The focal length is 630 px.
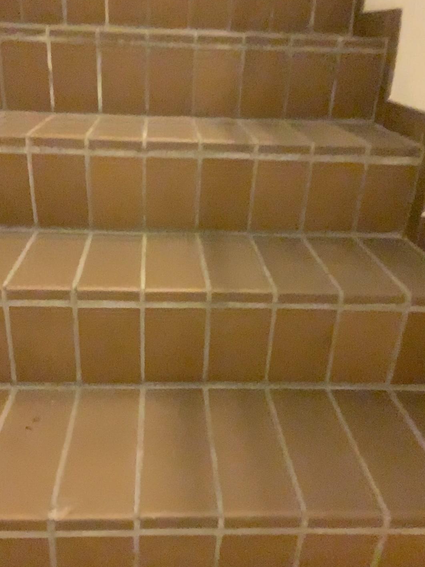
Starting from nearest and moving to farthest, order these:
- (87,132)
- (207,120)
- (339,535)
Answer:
1. (339,535)
2. (87,132)
3. (207,120)

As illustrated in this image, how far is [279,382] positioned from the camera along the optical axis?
1080 mm

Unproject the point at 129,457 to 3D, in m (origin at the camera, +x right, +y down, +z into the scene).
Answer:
(-0.12, 0.24, 0.89)

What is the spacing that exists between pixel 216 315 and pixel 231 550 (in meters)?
0.34

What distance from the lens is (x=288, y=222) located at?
4.08ft

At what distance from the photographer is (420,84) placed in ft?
4.05

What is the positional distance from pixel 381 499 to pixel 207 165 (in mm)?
645

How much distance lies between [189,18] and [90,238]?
70cm

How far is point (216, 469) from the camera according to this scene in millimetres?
877

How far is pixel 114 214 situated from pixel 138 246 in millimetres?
106

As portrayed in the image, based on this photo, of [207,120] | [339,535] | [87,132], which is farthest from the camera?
[207,120]

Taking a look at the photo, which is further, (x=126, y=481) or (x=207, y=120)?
(x=207, y=120)

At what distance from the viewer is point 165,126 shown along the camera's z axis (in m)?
1.21

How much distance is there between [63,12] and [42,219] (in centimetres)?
62

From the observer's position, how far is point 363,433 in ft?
3.19

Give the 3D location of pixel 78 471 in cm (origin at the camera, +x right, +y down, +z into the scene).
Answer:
(-18, 26, 86)

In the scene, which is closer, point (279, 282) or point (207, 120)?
point (279, 282)

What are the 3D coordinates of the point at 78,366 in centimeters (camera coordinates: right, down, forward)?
(-22, 14, 103)

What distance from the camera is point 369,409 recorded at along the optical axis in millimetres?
1025

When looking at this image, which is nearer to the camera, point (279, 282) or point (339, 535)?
point (339, 535)

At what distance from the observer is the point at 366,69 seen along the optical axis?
139cm

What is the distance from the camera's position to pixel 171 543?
829mm

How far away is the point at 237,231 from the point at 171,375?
0.33 meters
